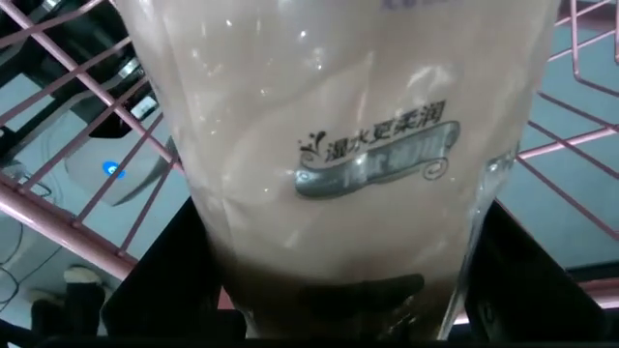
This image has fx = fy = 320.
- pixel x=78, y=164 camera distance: 74 centimetres.
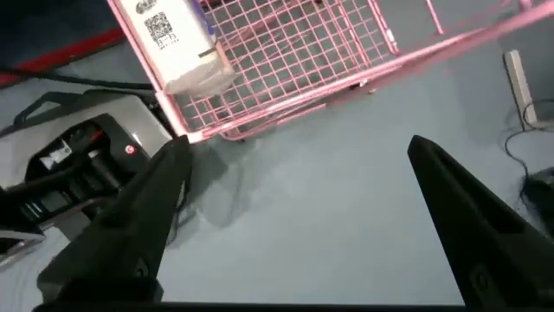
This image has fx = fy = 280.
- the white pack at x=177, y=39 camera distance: 33 centimetres.
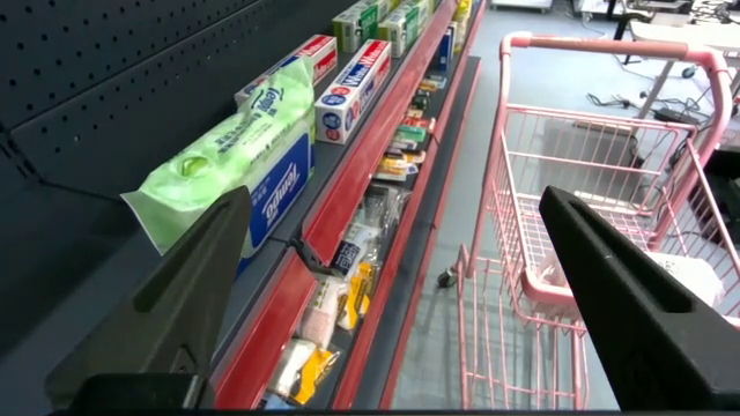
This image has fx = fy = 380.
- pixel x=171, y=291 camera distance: 8 centimetres.
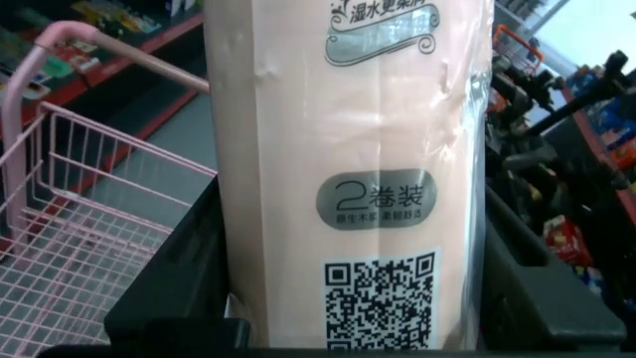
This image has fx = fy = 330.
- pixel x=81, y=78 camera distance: 100 centimetres.
